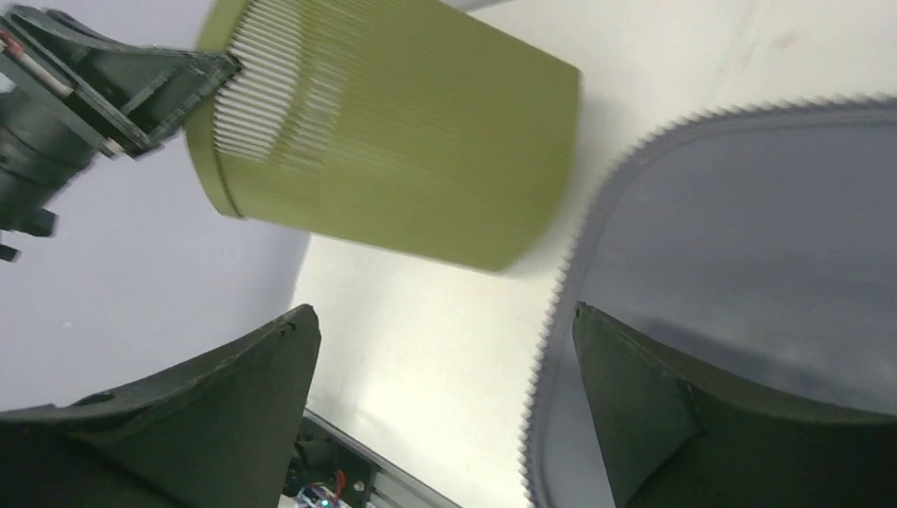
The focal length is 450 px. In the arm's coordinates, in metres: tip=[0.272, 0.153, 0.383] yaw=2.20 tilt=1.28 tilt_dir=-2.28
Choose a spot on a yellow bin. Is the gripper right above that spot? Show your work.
Yellow bin: at (384, 138)
Going straight down, the gripper lands at: (543, 335)
Offset right in the image ~ -0.145 m
Offset up in the image ~ 0.176 m
Image right, in the arm's axes = (cos(yaw), sin(yaw)) = (cos(2.20), sin(2.20)) = (-0.589, 0.808)
Image up, in the arm's axes = (-sin(yaw), cos(yaw)) = (-0.808, -0.589)
Move = offset right * image right + offset up * image up = -0.145 * (-0.589, 0.808) + 0.176 * (-0.808, -0.589) = (-0.057, -0.221) m
Goal = tip + move = (0.272, 0.153) + (-0.057, -0.221) = (0.215, -0.068) m
Distance to move = sqrt((-0.057)**2 + (-0.221)**2) = 0.228 m
Lined up (within 0.02 m)? 0.228 >= 0.02, so no
